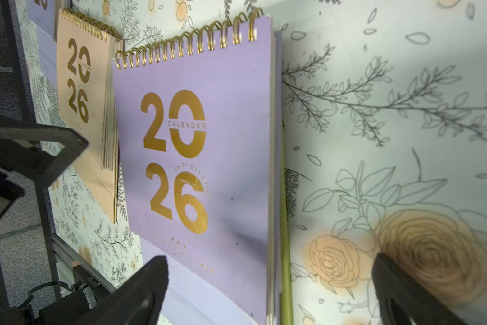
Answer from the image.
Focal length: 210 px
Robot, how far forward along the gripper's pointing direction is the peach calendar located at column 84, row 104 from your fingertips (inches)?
6.9
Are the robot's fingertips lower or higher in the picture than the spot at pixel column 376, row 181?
lower
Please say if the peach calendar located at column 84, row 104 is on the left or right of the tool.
left
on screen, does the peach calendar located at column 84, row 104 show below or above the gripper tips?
above
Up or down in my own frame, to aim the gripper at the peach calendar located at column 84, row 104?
up
